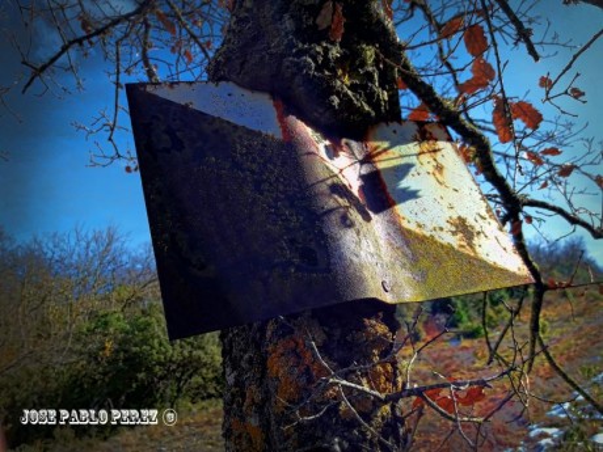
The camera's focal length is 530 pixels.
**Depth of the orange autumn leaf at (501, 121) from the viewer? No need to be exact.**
17 inches, roughly.

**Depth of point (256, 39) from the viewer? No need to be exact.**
Estimated at 13 inches.

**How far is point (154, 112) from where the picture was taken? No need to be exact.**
It's roughly 12 inches from the lens.

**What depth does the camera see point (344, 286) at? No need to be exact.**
Estimated at 10 inches.

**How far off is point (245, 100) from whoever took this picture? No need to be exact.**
Estimated at 12 inches.

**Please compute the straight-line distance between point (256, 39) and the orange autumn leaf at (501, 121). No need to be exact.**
9 inches or so.

